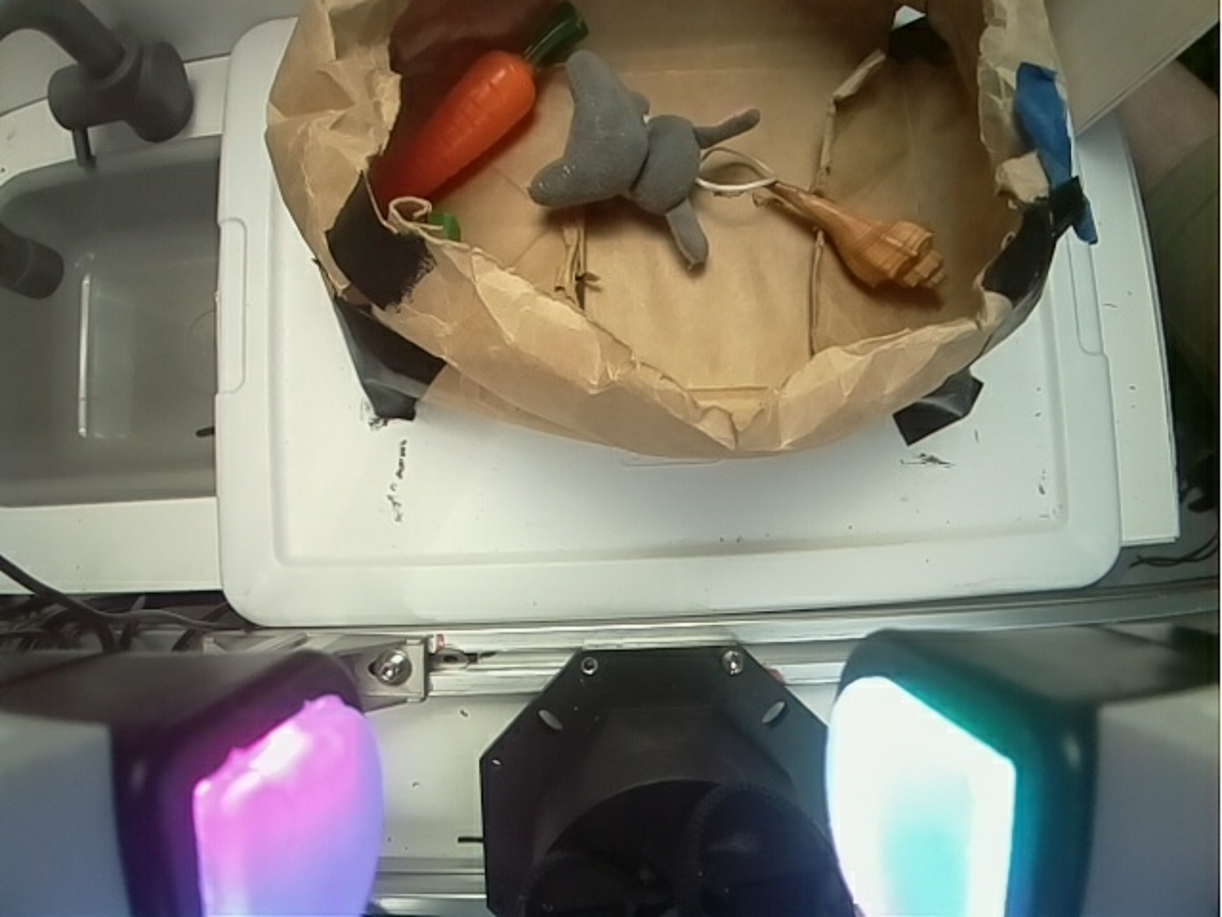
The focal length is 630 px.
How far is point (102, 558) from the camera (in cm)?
28.1
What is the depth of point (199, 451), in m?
0.285
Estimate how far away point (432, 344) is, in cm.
17.4
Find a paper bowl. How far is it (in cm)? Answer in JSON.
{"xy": [631, 371], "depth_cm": 15.5}
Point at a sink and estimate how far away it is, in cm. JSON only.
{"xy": [105, 363], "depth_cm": 29.2}
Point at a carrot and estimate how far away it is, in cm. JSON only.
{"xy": [461, 117], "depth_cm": 26.5}
